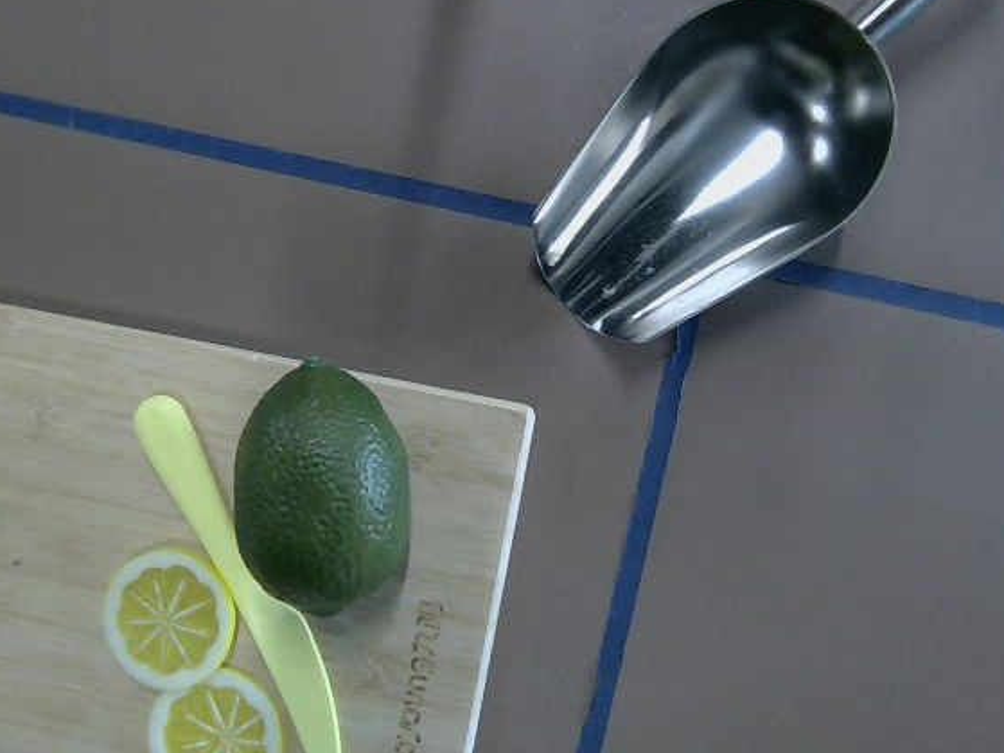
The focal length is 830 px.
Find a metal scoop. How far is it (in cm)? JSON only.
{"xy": [746, 141], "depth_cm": 32.7}
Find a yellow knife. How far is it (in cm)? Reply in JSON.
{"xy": [166, 434], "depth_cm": 34.7}
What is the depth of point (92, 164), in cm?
37.5
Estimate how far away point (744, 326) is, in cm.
35.2
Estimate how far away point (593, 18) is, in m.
0.360
